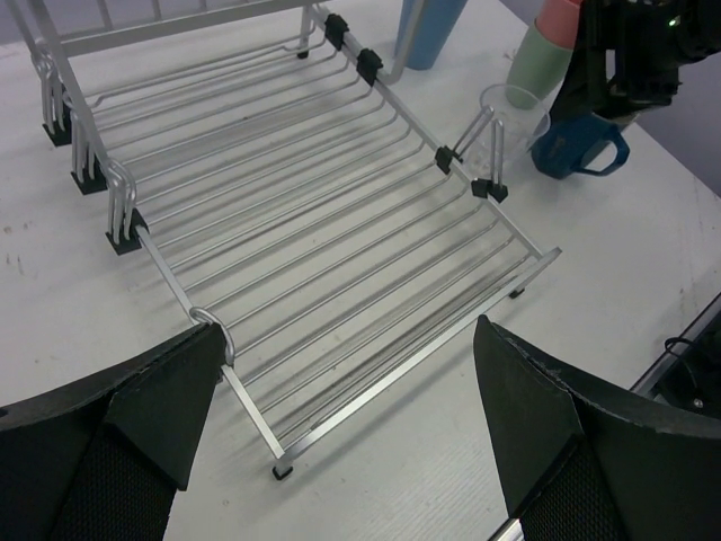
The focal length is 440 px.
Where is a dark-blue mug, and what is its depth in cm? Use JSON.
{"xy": [564, 152], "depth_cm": 52.8}
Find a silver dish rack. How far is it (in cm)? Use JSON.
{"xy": [306, 222], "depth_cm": 47.0}
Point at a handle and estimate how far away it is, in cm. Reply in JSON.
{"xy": [612, 135], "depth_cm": 48.4}
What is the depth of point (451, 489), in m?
0.37
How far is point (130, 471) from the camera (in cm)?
8.9
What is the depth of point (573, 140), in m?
0.51
